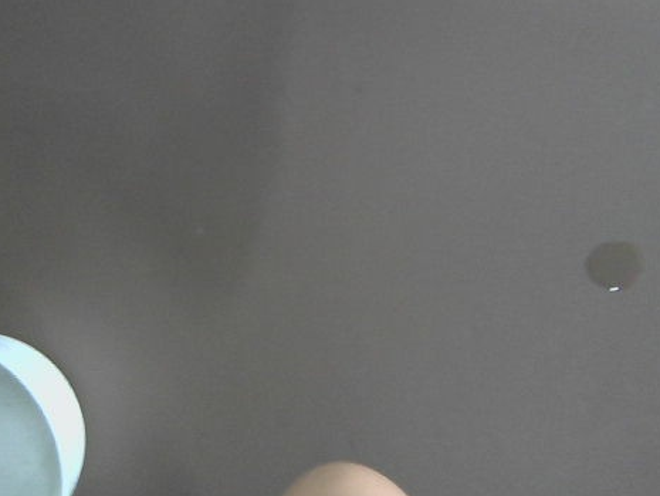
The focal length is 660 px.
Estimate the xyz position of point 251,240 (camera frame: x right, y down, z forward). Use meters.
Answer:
(-0.036, -0.003, 0.301)

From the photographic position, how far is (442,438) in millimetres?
309

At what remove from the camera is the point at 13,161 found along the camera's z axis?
301 mm

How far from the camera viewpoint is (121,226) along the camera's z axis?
0.30m

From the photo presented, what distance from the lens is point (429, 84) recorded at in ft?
0.95

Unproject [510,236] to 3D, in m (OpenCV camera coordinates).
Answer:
(0.080, -0.005, 0.297)

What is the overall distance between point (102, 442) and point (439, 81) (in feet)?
0.75

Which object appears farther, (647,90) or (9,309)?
(9,309)

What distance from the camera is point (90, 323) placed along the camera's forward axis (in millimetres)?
309

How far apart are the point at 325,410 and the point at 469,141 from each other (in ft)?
0.45

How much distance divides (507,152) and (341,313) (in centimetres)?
10.3

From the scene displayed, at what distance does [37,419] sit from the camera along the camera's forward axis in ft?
1.02

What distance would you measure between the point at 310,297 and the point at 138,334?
0.08 metres

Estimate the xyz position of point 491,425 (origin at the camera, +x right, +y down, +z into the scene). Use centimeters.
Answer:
(7.3, 8.1, 30.8)

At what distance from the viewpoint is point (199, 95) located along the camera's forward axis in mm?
294

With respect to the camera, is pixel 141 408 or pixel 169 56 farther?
pixel 141 408

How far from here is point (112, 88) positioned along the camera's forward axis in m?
0.29

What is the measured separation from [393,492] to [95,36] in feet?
0.77

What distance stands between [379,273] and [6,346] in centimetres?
17.2

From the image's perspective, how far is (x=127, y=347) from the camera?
1.016 ft

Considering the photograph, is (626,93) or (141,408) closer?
(626,93)
